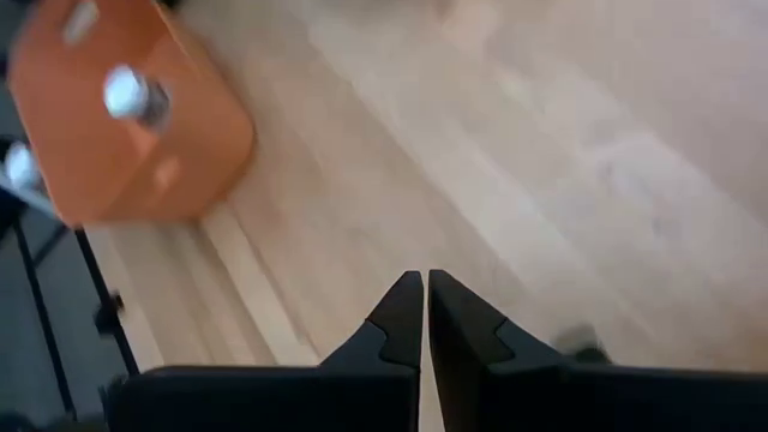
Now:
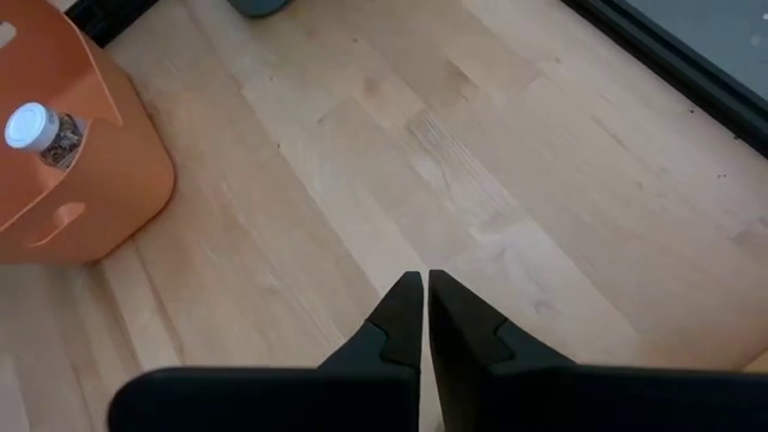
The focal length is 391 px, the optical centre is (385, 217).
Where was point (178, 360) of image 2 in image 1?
[280, 305]
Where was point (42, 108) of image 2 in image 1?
[133, 77]
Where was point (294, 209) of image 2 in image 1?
[375, 148]
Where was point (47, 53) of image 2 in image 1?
[122, 25]
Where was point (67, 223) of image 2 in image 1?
[166, 184]
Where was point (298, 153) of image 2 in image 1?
[372, 90]
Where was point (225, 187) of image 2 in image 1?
[302, 135]
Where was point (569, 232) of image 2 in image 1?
[692, 138]
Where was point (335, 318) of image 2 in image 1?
[429, 253]
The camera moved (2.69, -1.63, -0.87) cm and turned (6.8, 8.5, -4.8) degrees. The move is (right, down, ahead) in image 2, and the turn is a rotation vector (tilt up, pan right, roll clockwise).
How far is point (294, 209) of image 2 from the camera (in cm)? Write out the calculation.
Match in image 1: (375, 148)
Lens distortion: small
Corrected for the turn = (375, 148) rotated by (-6.8, -8.5, 4.8) degrees = (321, 191)
Parallax in x = 321 - 294 = 27 px
Pixels from centre = 321 - 385 = -64 px
Depth = (focal length * move right - pixels from centre * move ahead) / parallax = (391 * 2.69 - (-64) * (-0.87)) / 27 = (1051.79 - 55.68) / 27 = 996.11 / 27 = 36.9 cm
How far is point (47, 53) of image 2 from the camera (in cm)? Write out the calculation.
Match in image 1: (122, 25)
Lens distortion: small
Corrected for the turn = (122, 25) rotated by (-6.8, -8.5, 4.8) degrees = (64, 37)
Parallax in x = 64 - 47 = 17 px
Pixels from centre = 64 - 385 = -321 px
Depth = (focal length * move right - pixels from centre * move ahead) / parallax = (391 * 2.69 - (-321) * (-0.87)) / 17 = (1051.79 - 279.27) / 17 = 772.52 / 17 = 45.4 cm
